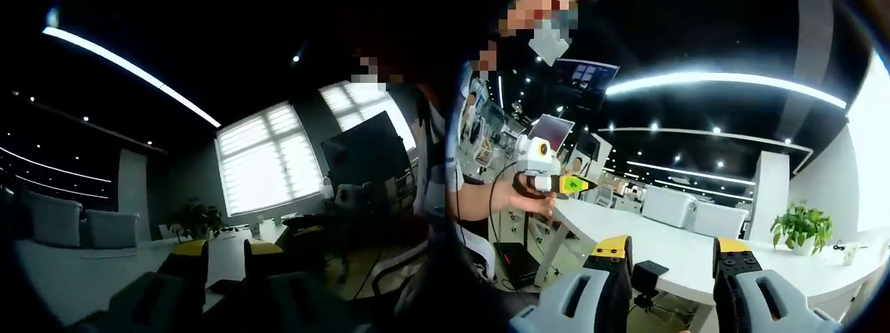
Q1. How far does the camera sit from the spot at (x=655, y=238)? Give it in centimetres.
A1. 51.4

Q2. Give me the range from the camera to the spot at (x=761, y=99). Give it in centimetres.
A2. 205.4

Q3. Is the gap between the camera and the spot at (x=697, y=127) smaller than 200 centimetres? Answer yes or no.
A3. No

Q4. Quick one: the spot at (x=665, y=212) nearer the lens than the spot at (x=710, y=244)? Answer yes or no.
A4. No

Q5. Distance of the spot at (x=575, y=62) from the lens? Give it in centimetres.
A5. 66.4

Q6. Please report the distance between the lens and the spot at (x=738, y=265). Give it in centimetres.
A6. 6.1

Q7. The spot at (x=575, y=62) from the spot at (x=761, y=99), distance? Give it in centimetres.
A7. 267.7

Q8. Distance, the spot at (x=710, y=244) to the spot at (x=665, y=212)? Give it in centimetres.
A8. 53.8

